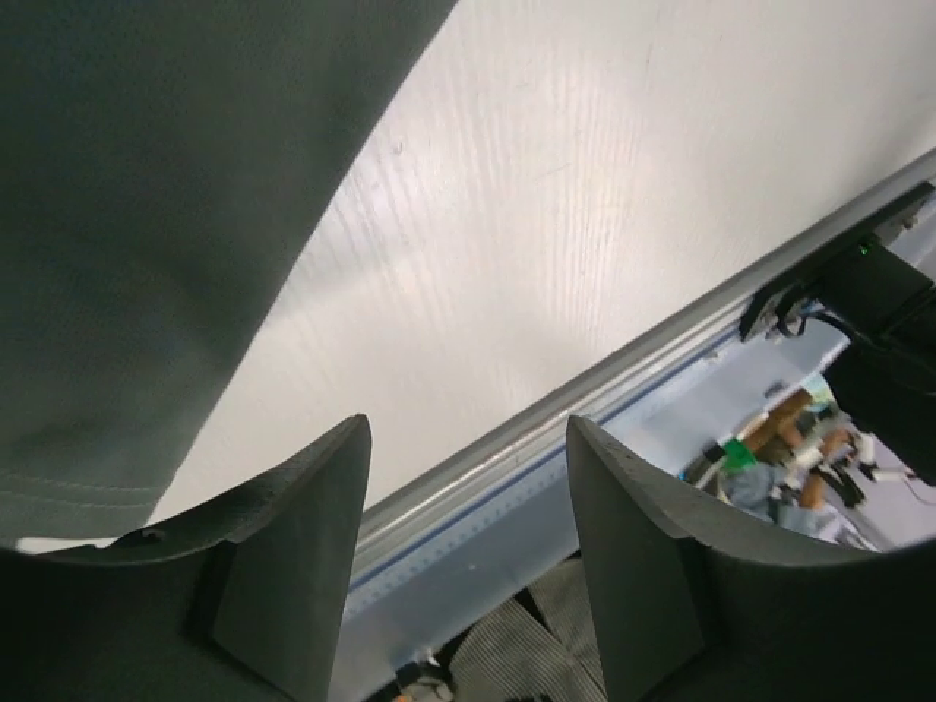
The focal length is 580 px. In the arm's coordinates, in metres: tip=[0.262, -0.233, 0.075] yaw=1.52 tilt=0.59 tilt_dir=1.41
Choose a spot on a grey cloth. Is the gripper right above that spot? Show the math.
Grey cloth: pixel (132, 218)
Going straight down, the gripper lands at: (342, 296)
Error right in the picture ≈ -0.041 m
Error up in the picture ≈ 0.057 m
Picture right, in the arm's axes = (cos(yaw), sin(yaw)) = (cos(1.52), sin(1.52)) = (0.051, 0.999)
Picture up, in the arm's axes = (-sin(yaw), cos(yaw)) = (-0.999, 0.051)
Move = error right × picture right + error up × picture up = -0.041 × (0.051, 0.999) + 0.057 × (-0.999, 0.051) = (-0.059, -0.038) m
Goal = tip + move = (0.262, -0.233) + (-0.059, -0.038) = (0.203, -0.271) m
Length of the move = √((-0.059)² + (-0.038)²) = 0.070 m
Lined up (within 0.02 m)? 0.070 ≥ 0.02, so no
